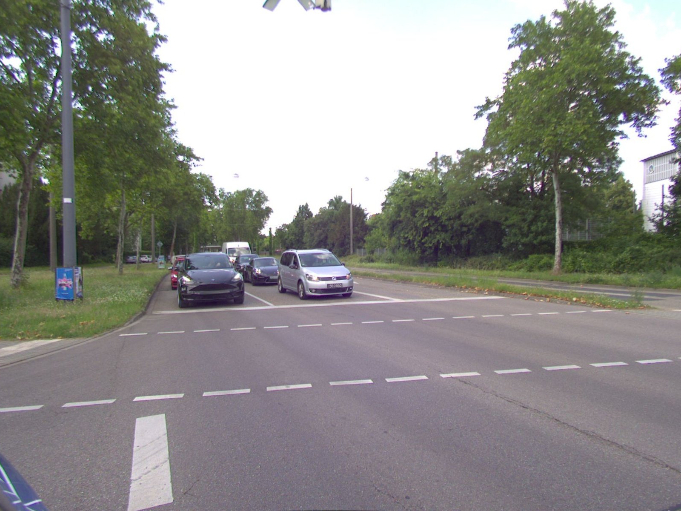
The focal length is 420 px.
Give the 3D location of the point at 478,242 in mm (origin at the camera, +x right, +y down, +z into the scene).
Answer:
(11355, -1040, 35068)

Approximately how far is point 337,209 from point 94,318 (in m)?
68.9

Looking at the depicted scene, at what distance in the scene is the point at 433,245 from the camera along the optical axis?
119ft

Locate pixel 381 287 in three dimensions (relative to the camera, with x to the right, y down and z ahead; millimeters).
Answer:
(1783, 1335, 18113)

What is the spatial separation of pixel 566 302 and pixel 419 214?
24.8 metres

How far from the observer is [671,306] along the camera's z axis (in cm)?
1126

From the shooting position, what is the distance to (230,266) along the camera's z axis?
1365cm

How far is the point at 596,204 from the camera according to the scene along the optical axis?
2992 cm

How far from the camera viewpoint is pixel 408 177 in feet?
123

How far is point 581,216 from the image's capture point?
95.0 feet

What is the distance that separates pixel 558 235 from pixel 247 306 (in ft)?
64.0

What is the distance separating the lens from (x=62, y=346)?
24.0 ft

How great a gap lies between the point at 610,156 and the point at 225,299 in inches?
1184

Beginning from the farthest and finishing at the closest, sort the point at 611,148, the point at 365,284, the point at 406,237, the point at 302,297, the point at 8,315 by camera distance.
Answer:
the point at 406,237 → the point at 611,148 → the point at 365,284 → the point at 302,297 → the point at 8,315

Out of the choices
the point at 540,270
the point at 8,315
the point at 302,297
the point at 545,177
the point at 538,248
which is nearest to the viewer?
the point at 8,315

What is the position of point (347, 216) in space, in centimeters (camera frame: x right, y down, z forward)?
(116, -623, 6874)

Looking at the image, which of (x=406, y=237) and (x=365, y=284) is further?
(x=406, y=237)

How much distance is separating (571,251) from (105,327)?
100 ft

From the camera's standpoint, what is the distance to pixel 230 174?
35.5m

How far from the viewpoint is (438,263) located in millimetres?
35569

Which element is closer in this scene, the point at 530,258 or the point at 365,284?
the point at 365,284

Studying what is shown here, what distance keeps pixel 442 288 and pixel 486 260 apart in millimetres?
16722

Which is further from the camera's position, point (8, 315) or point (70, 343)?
point (8, 315)
